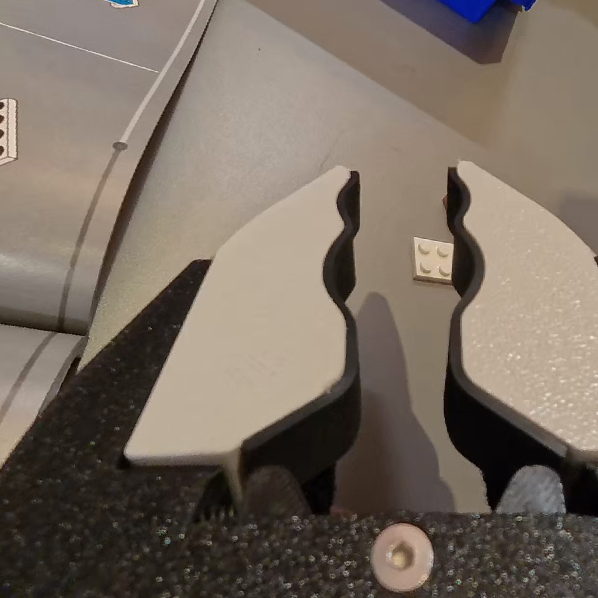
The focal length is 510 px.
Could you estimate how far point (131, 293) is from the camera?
0.162 metres

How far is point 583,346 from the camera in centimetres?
7.2

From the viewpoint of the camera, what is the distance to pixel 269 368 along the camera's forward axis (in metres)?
0.079

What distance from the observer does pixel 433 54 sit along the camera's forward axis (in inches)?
9.43

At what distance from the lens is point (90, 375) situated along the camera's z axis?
83mm

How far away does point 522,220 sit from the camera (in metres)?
0.095

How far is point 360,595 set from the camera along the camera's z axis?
5.3cm

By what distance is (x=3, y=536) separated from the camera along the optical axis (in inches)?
2.69

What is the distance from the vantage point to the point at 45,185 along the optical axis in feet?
0.449
